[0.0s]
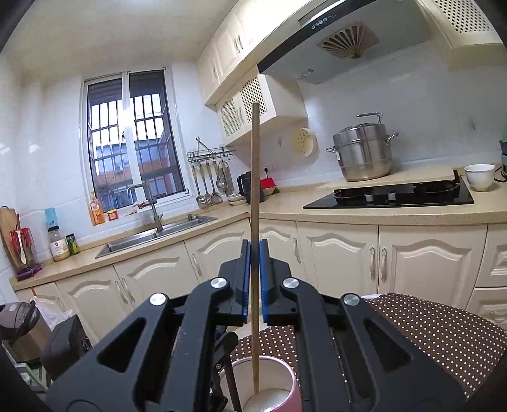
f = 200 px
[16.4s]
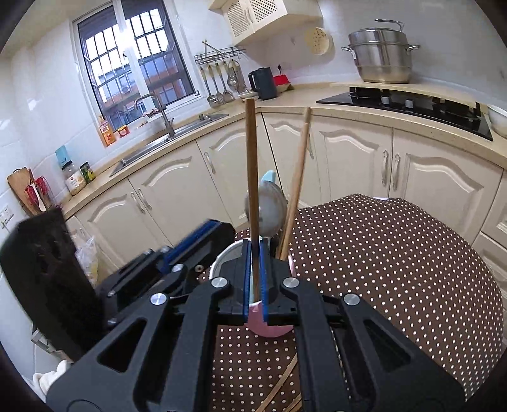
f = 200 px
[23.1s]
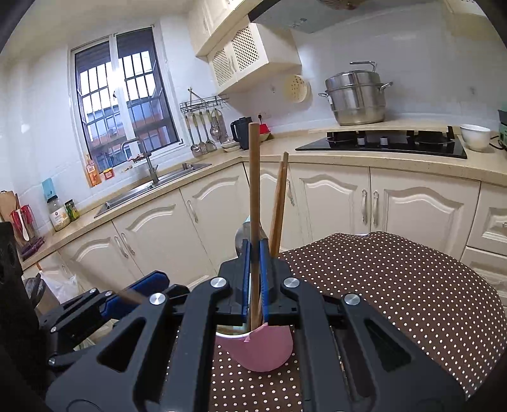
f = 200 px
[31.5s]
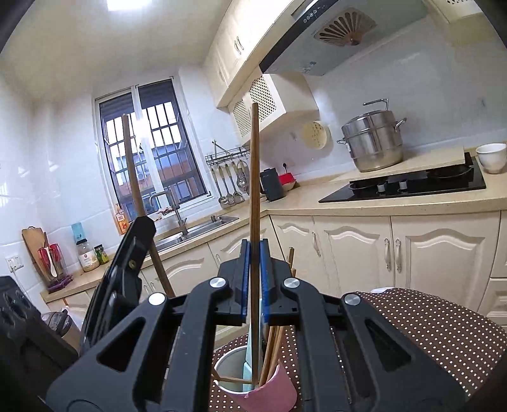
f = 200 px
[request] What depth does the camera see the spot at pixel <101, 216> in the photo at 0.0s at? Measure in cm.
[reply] 112 cm
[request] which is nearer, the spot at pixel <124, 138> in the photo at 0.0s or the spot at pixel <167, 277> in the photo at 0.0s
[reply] the spot at pixel <167, 277> in the photo at 0.0s
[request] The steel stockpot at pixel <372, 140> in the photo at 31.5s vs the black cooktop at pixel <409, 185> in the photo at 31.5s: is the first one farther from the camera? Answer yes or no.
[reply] yes
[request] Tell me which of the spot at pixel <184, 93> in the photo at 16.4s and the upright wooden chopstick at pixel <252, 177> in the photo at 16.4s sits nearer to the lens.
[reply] the upright wooden chopstick at pixel <252, 177> in the photo at 16.4s
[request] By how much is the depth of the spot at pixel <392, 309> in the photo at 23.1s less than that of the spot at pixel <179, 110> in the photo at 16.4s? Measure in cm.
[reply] 115 cm
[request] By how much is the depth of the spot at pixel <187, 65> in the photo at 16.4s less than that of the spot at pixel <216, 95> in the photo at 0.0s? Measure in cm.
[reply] 24 cm
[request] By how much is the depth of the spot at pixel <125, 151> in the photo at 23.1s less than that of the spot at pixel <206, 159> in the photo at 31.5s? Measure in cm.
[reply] 34 cm
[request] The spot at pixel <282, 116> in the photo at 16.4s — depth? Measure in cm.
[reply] 95 cm
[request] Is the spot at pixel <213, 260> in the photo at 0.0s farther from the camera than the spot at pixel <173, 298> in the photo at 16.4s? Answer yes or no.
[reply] yes
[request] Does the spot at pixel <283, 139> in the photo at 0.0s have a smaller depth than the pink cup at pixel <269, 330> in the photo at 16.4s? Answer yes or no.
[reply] no
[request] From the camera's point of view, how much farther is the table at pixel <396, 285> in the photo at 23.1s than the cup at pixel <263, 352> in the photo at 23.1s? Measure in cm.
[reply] 8 cm
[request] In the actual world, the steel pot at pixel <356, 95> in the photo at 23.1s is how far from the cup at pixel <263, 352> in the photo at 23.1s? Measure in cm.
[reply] 88 cm
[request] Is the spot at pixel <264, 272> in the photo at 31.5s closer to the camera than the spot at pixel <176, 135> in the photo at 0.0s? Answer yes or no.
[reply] yes
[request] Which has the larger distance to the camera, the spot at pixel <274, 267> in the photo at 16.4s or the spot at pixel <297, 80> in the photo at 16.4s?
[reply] the spot at pixel <297, 80> in the photo at 16.4s
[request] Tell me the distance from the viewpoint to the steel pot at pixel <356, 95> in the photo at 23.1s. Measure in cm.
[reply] 66 cm
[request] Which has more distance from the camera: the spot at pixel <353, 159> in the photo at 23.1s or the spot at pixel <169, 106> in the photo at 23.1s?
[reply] the spot at pixel <169, 106> in the photo at 23.1s
